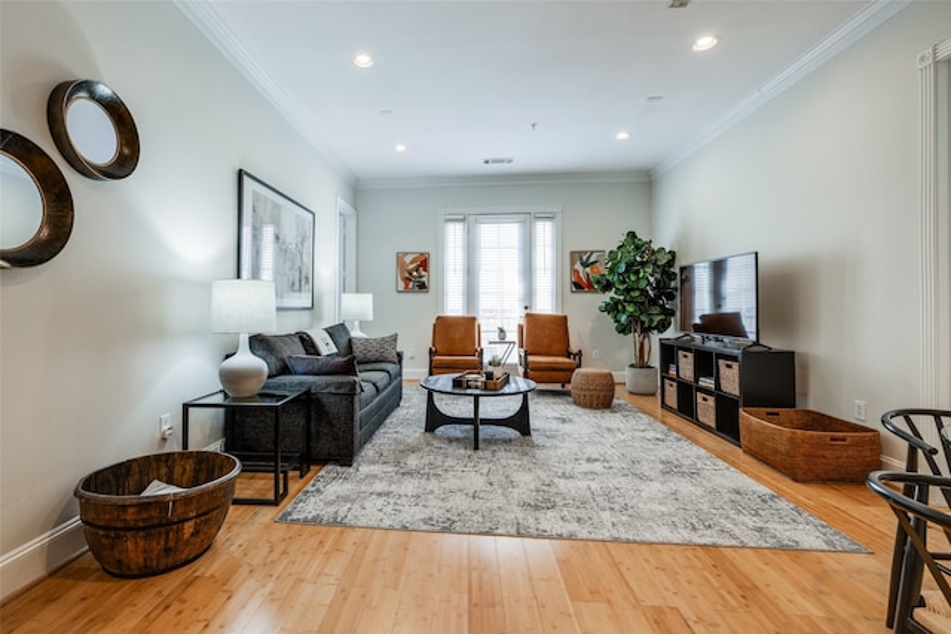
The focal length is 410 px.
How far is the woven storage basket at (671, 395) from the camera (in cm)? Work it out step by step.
Endpoints: (670, 379), (670, 408)
Actual size ~ 30.8 cm
Size in the image = 408 - 379 = 29 px
Depth = focal length * actual size / size in the image = 410 * 30.8 / 29 = 435.4 cm
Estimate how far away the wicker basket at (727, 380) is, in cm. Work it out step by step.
Endpoints: (728, 359), (730, 394)
Actual size ~ 28.9 cm
Size in the image = sqrt((730 - 728)**2 + (394 - 359)**2) = 35 px
Depth = focal length * actual size / size in the image = 410 * 28.9 / 35 = 338.5 cm
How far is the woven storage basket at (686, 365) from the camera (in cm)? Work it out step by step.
Endpoints: (686, 350), (686, 380)
Actual size ~ 29.4 cm
Size in the image = 380 - 350 = 30 px
Depth = focal length * actual size / size in the image = 410 * 29.4 / 30 = 401.8 cm
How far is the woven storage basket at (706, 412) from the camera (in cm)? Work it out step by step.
Endpoints: (706, 393), (706, 425)
Actual size ~ 29.2 cm
Size in the image = 425 - 393 = 32 px
Depth = focal length * actual size / size in the image = 410 * 29.2 / 32 = 374.1 cm
